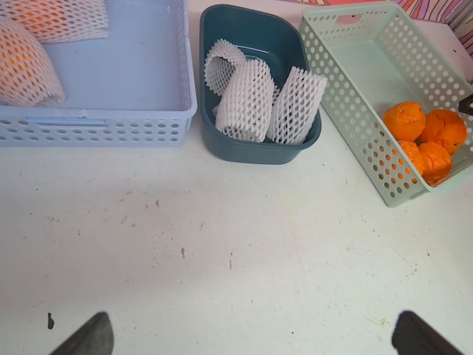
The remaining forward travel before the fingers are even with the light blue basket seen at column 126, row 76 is 0.364 m.
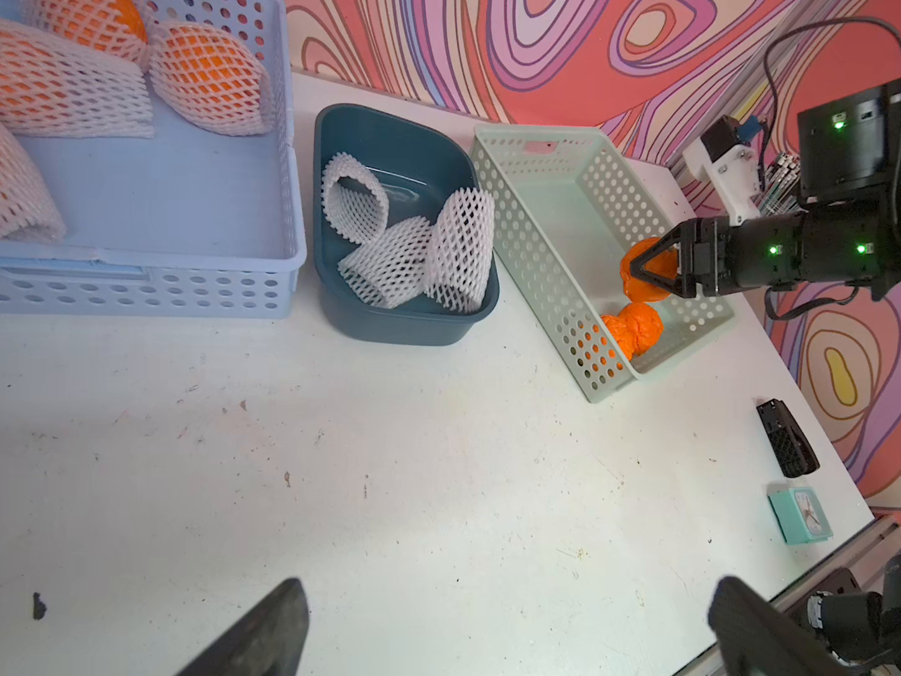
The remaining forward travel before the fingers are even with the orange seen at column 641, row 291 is 0.390 m.
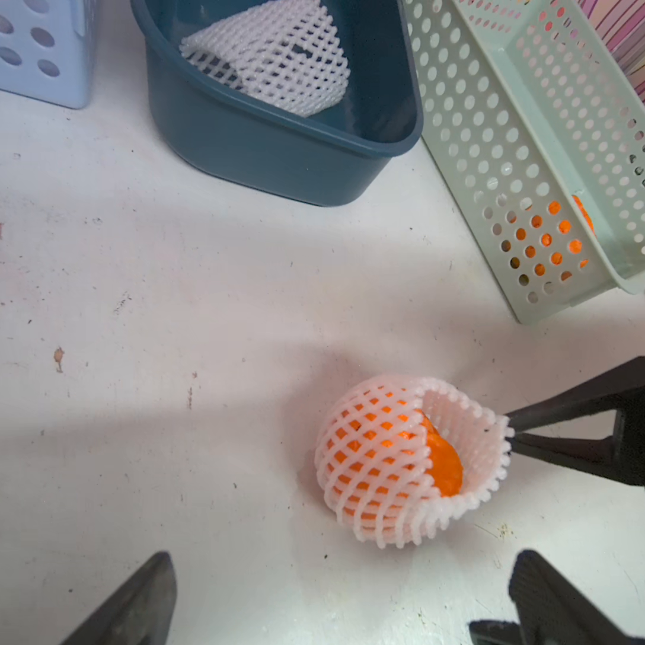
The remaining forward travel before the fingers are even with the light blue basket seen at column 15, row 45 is 0.154 m.
